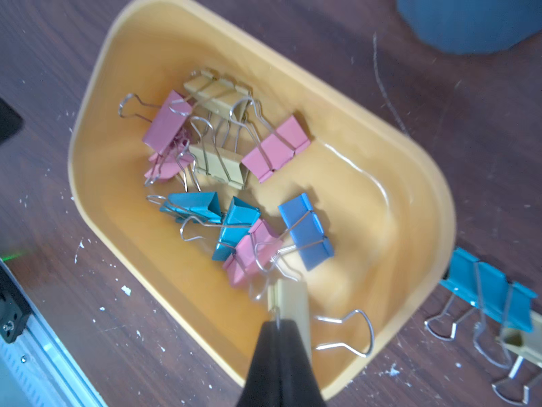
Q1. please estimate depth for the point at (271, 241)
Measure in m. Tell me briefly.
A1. It's about 0.189 meters away.

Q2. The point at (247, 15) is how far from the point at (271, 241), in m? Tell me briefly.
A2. My estimate is 0.183 meters.

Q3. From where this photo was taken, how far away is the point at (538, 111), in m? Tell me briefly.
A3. It's 0.146 meters away.

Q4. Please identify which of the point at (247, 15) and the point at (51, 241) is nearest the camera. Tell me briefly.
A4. It's the point at (247, 15).

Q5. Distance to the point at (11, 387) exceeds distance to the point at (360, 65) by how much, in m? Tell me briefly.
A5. Around 0.171 meters, I think.

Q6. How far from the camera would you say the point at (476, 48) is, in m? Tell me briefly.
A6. 0.144 meters or so.

